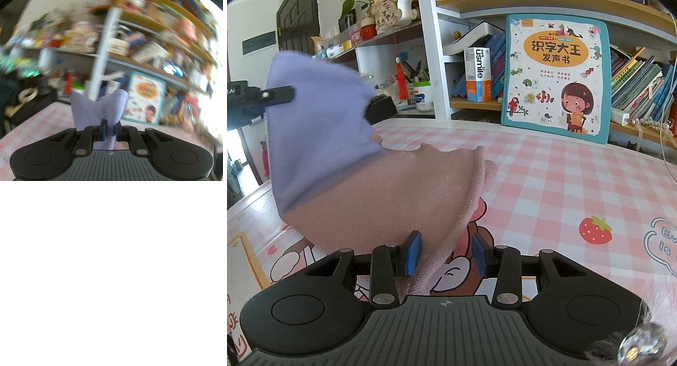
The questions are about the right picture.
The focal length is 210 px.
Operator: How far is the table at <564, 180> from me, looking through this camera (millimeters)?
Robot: 240 millimeters
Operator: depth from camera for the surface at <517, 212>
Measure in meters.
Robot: 0.204 meters
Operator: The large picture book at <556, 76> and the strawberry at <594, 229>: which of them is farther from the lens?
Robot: The large picture book
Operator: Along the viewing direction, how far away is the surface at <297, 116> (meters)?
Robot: 0.178 meters
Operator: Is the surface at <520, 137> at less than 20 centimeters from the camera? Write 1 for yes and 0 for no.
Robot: 0
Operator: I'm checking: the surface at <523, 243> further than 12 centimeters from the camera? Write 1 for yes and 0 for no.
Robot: 1
